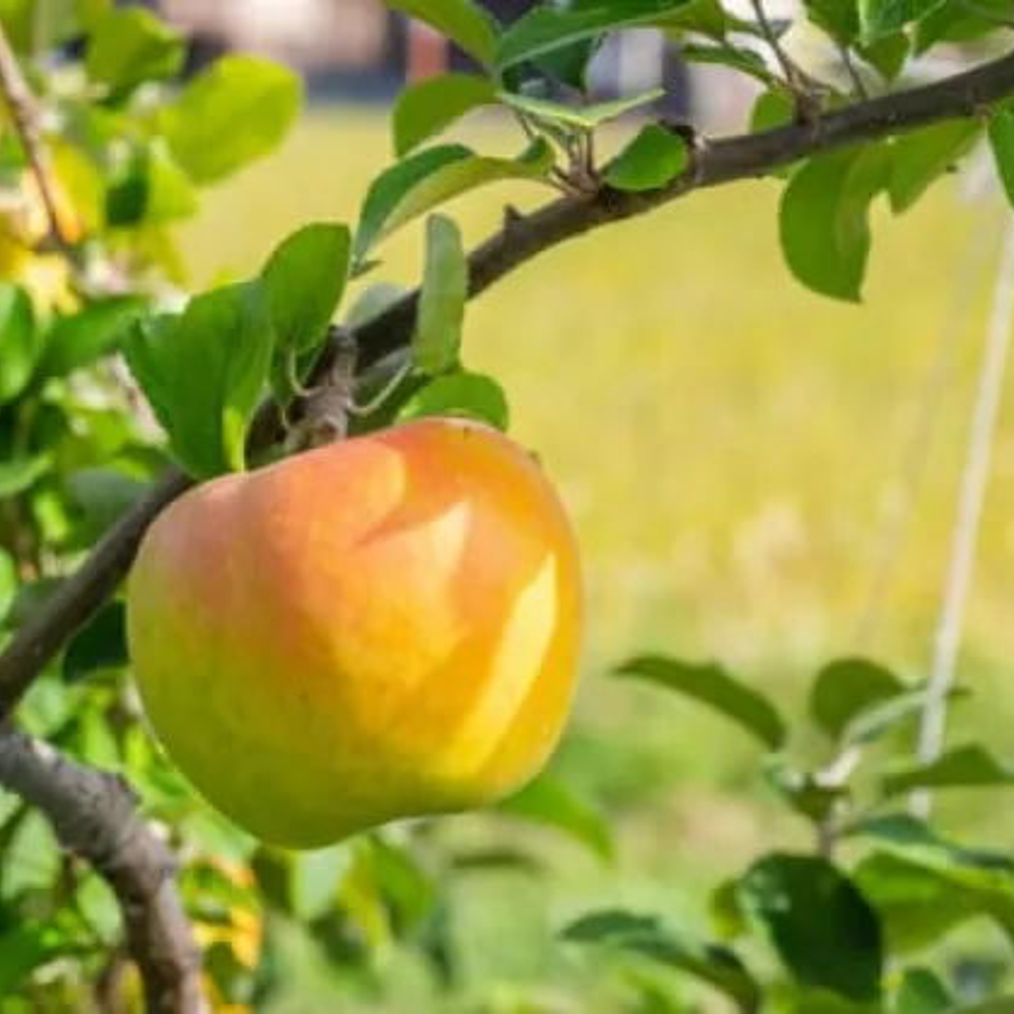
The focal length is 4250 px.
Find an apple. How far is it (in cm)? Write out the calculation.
Position in the image: (363, 631)
Edges: (146, 708), (580, 554)
Apparent span = √((580 − 146)² + (708 − 554)²) = 461 px
Physical span ≈ 7.8 cm
Distance = focal length × physical span / apparent span = 4250 × 7.8 / 461 = 71.9 cm
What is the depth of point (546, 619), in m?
0.730
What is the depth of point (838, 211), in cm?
84.0
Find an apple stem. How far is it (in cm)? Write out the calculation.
Position in the image: (329, 397)
Edges: (312, 447), (351, 331)
Apparent span = √((351 − 312)² + (447 − 331)²) = 122 px
Physical span ≈ 2.2 cm
Distance = focal length × physical span / apparent span = 4250 × 2.2 / 122 = 76.6 cm
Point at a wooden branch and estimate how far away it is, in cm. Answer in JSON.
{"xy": [493, 269], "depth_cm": 73.8}
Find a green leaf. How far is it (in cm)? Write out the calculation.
Position in the image: (206, 375)
Edges: (191, 474), (218, 288)
Apparent span = √((218 − 191)² + (474 − 288)²) = 188 px
Physical span ≈ 3.3 cm
Distance = focal length × physical span / apparent span = 4250 × 3.3 / 188 = 74.6 cm
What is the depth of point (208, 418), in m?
0.754
